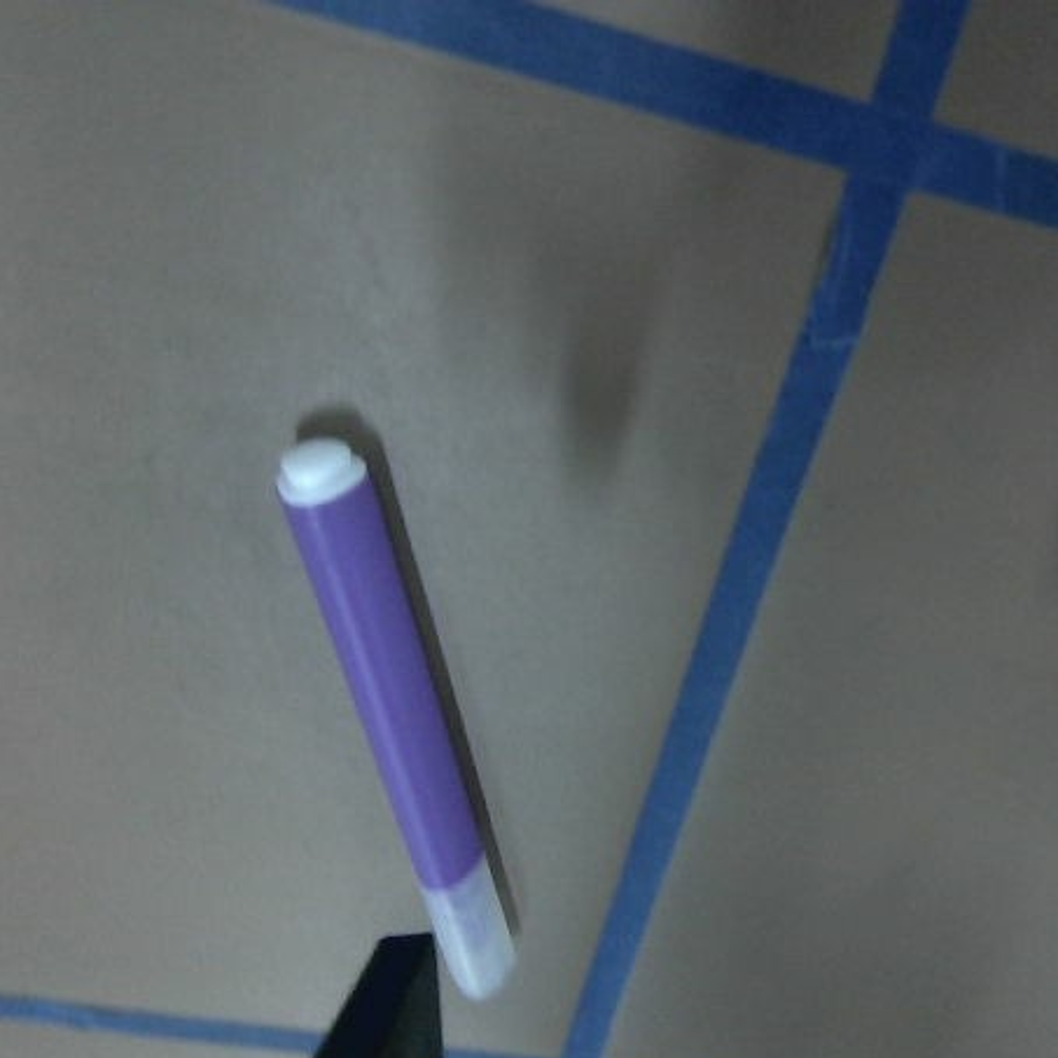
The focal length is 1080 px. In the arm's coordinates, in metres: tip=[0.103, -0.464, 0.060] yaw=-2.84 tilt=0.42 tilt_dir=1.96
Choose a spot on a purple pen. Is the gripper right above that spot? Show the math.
Purple pen: pixel (328, 491)
Where the gripper would land: (725, 675)
Offset right in the picture ≈ -0.068 m
Offset up in the picture ≈ 0.051 m
Picture right, in the arm's axes = (cos(yaw), sin(yaw)) = (cos(-2.84), sin(-2.84)) = (-0.955, -0.297)
Picture up, in the arm's axes = (-sin(yaw), cos(yaw)) = (0.297, -0.955)
Move = offset right * picture right + offset up * picture up = -0.068 * (-0.955, -0.297) + 0.051 * (0.297, -0.955) = (0.080, -0.029) m
Target = tip + move = (0.103, -0.464) + (0.080, -0.029) = (0.183, -0.493) m
Distance to move = sqrt(0.080^2 + (-0.029)^2) = 0.085 m
Lined up (within 0.02 m)? 0.085 >= 0.02, so no
